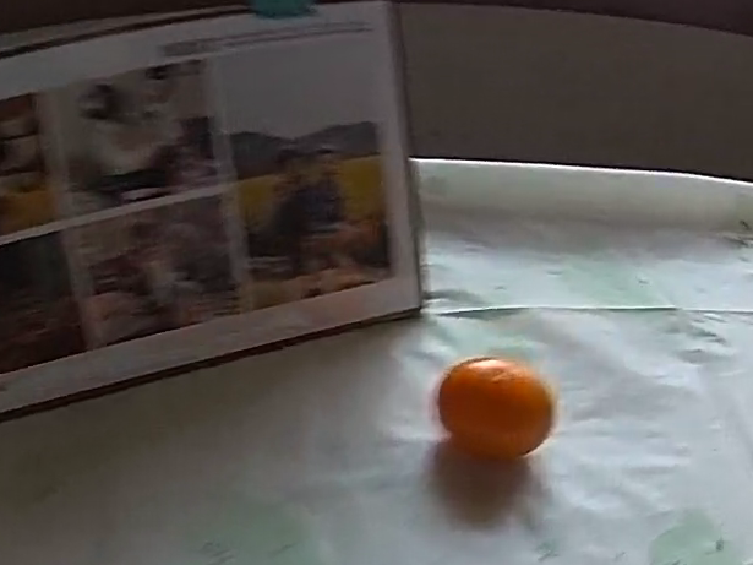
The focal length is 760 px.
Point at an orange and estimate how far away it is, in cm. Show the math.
Pixel: (496, 406)
Endpoints: (436, 401), (554, 414)
Apparent size = √((554 - 436)² + (414 - 401)²) = 119 px
Actual size ≈ 4.4 cm
Distance from the camera = focal length · actual size / apparent size = 760 · 4.4 / 119 = 28.1 cm
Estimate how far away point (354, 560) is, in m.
0.243
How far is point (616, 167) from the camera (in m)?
0.671
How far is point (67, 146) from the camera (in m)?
0.270
